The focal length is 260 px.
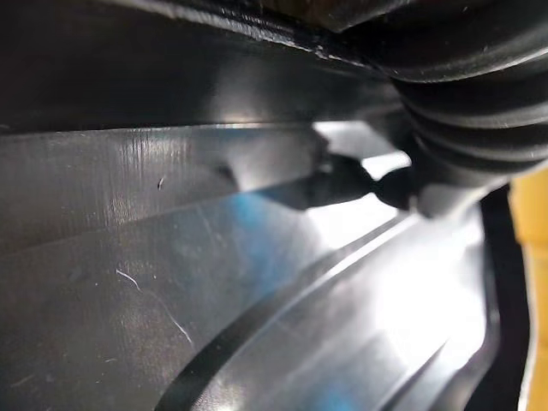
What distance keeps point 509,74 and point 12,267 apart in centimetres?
12.7

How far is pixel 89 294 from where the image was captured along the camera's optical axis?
0.075 m

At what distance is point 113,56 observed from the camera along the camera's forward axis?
5.3 centimetres

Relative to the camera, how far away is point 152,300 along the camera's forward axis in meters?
0.083

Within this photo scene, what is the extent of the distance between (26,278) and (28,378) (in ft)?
0.086

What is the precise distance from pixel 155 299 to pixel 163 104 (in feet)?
0.195

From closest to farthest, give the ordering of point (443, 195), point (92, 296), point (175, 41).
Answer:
point (175, 41) < point (92, 296) < point (443, 195)

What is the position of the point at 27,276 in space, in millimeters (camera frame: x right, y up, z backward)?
(-64, -16, -65)

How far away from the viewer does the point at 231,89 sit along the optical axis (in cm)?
7.5

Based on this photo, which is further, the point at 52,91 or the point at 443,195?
the point at 443,195

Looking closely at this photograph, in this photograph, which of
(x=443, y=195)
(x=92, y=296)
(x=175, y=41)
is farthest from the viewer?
(x=443, y=195)

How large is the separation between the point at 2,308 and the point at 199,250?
50 mm

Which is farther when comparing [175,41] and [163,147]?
[163,147]

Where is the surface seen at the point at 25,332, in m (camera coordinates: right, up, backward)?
(-0.065, -0.030, -0.065)

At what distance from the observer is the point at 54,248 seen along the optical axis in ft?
0.224

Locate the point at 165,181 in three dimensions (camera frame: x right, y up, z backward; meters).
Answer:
(-0.037, 0.010, -0.083)

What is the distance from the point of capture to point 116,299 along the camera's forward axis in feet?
0.255

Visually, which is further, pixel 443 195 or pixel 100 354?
pixel 443 195

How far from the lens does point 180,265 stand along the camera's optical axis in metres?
0.088

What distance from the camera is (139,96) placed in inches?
2.61

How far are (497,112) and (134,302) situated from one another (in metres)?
0.113

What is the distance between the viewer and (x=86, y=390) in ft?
0.236
